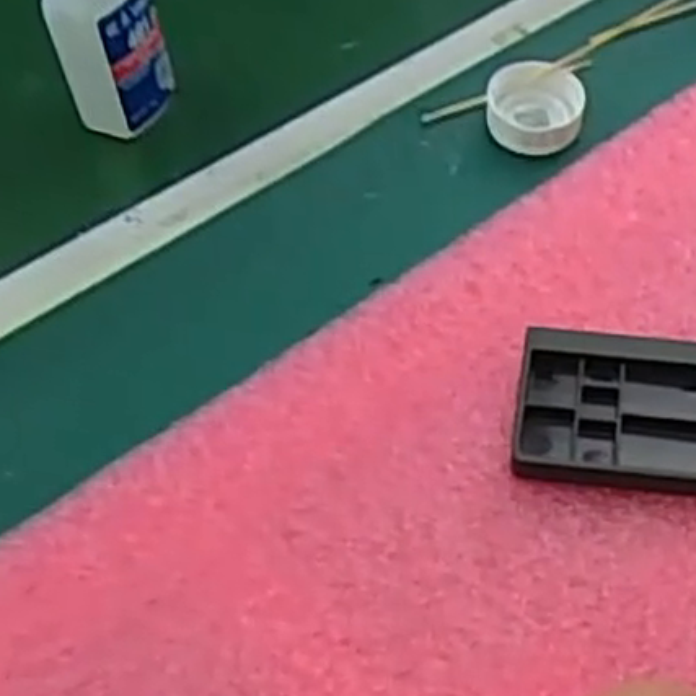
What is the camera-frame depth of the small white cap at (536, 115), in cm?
37.2
